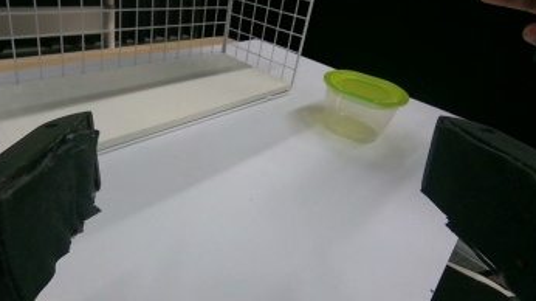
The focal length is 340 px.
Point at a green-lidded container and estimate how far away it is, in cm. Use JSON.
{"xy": [364, 98], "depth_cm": 38.0}
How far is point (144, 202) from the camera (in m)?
0.269
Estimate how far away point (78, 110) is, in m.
0.350
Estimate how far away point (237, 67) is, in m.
0.550
